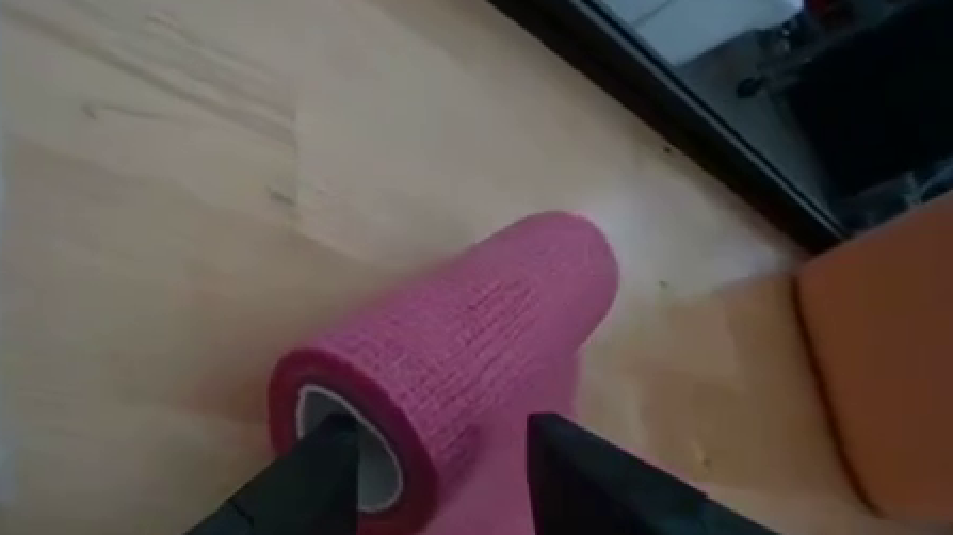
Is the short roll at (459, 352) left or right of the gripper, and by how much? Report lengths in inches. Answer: For the fingers to line up with the short roll at (459, 352), the hand should shift 0.2 inches to the right.
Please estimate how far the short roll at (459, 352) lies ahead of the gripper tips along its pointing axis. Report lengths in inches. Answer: Only counting the approach direction, the short roll at (459, 352) is forward of the fingertip plane by 0.7 inches.
